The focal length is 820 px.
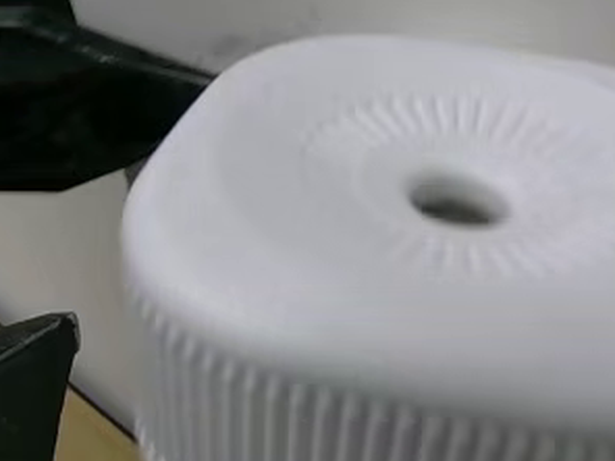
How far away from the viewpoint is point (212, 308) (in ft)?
0.21

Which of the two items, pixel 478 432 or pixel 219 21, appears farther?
pixel 219 21

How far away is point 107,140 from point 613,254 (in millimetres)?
73

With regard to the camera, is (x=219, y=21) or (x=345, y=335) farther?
(x=219, y=21)

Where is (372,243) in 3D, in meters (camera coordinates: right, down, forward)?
(0.006, 0.001, 0.071)

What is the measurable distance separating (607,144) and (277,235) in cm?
3.8

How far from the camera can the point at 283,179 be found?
77mm

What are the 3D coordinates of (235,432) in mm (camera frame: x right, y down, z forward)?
(-6, 17, 67)

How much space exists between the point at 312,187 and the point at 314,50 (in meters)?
0.03

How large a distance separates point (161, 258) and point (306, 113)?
26mm

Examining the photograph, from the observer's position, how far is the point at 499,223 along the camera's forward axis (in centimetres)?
7.8

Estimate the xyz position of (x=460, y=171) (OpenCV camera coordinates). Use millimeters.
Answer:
(15, -6, 82)

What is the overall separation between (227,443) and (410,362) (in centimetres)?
1.8

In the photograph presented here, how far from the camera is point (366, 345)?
63 millimetres

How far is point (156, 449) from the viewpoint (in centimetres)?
7.8

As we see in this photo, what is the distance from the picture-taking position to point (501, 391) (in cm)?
6.2

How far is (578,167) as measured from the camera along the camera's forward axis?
3.24 inches

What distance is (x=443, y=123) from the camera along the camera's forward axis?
88mm

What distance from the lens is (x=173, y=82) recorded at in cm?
11.2

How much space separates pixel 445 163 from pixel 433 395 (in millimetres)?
29
